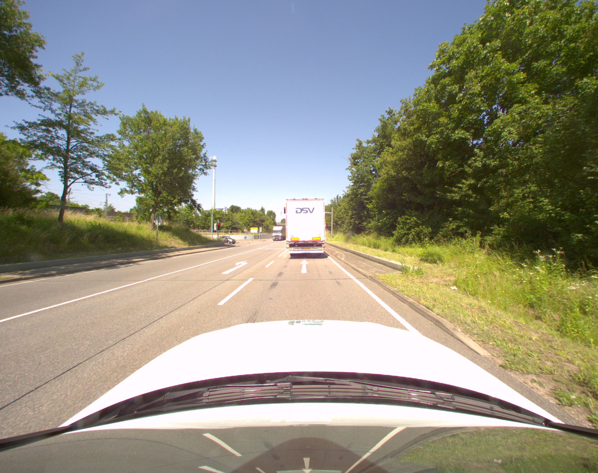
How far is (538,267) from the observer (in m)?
5.75

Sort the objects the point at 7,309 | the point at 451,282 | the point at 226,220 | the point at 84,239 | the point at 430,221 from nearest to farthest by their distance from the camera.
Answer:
the point at 7,309 → the point at 451,282 → the point at 430,221 → the point at 84,239 → the point at 226,220

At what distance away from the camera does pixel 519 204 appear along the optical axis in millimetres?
10079

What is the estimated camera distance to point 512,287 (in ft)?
19.0

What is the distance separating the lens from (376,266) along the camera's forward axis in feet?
33.6

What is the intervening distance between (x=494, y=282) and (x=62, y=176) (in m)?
20.3

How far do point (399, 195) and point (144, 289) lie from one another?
15.8 meters

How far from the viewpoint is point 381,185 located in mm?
16916

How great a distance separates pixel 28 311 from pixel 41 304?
1.94 feet

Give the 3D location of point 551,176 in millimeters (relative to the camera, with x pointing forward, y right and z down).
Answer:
(7057, 7841, -1817)

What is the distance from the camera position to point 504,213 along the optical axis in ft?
26.3

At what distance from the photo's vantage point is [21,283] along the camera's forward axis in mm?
7658

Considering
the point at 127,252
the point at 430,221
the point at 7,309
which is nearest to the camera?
the point at 7,309

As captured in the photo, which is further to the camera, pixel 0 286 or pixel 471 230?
pixel 471 230

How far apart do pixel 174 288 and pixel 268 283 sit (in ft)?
9.27

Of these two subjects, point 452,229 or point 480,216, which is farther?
point 452,229

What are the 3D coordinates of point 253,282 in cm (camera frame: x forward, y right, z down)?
(748, -166, 156)

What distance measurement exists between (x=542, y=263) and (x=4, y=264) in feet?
65.2

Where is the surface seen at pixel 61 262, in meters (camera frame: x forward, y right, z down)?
(10.41, -11.25, 1.24)

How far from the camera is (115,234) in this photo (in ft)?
55.6

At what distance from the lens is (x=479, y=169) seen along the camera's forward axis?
29.6ft

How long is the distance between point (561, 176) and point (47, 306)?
42.3 ft

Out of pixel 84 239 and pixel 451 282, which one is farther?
pixel 84 239
